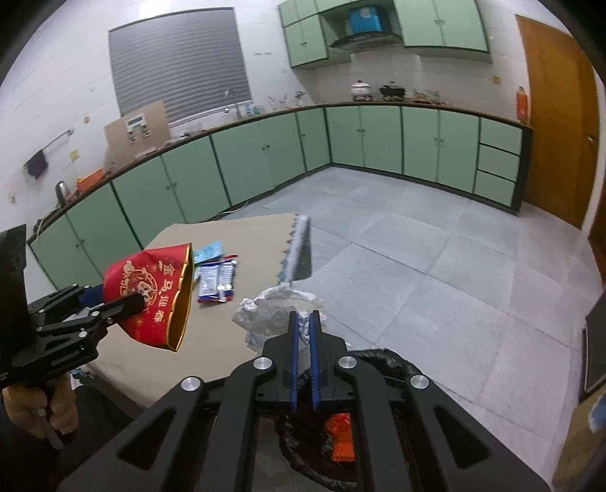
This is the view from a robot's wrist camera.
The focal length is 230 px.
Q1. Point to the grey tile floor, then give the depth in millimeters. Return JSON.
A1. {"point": [436, 265], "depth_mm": 1119}

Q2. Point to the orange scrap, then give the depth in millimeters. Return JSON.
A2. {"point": [341, 435], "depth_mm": 504}

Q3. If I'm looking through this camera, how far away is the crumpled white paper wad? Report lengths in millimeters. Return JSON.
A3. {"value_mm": 140}

